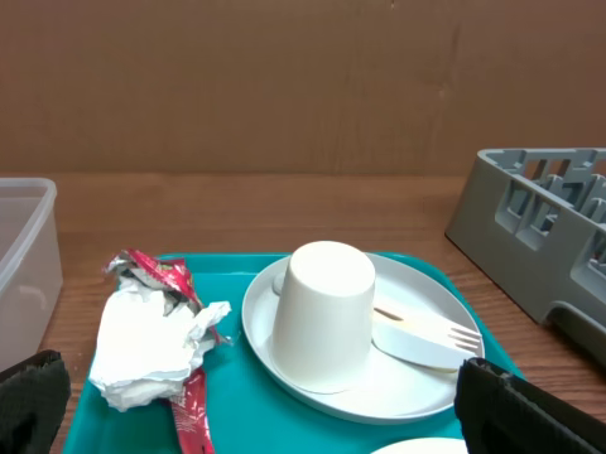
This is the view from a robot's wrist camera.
Q: What left/right and up/down correction puts the white plate @ [404, 391] dead ahead of the jaws (inches)? Answer in JSON. Positive means right and up.
A: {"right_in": 3.9, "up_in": -6.1}
Q: How far does the hand need to go straight ahead to be even with the cup (inches)? Answer in JSON.
A: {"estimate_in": 5.2}
Q: Left or right: where is the cup relative to the jaws? Answer in JSON.
A: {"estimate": "right"}
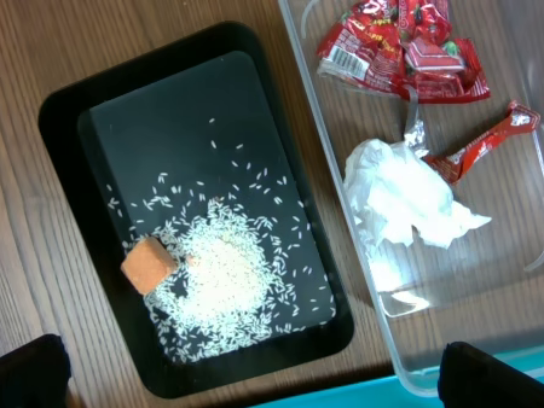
Q: What left/right and up/down correction puts the red wrapper @ [387, 28] dead ahead of the jaws (inches)? Answer in JSON. Count right and up as positive.
A: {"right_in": 3.9, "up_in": 2.8}
Q: How far does the hand need to go straight ahead to be even with the black tray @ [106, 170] (inches)? Answer in JSON.
A: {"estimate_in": 10.1}
Q: Left or right: where is the black tray relative to the jaws? Answer in JSON.
A: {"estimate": "left"}
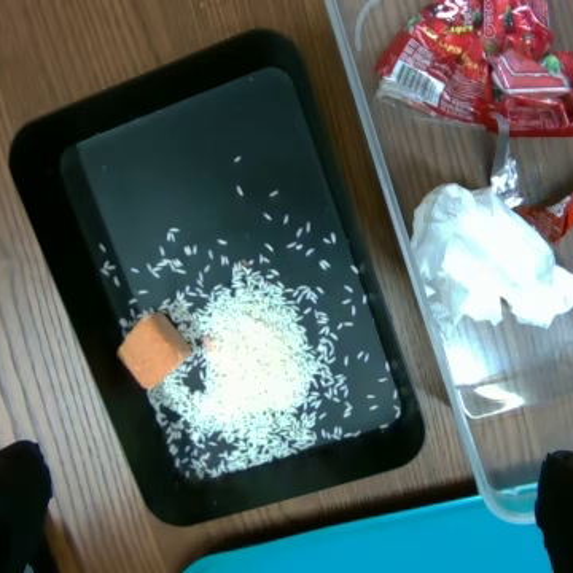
Q: What left/right and up/down correction puts the red wrapper @ [468, 34] dead ahead of the jaws (inches)? Answer in JSON. Use signs: + is right and up.
A: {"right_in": 3.9, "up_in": 2.9}
Q: How far does the hand need to go straight ahead to be even with the black tray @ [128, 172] (inches)? Answer in JSON.
A: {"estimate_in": 10.5}
Q: Left or right: where is the black tray relative to the jaws? Answer in JSON.
A: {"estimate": "left"}
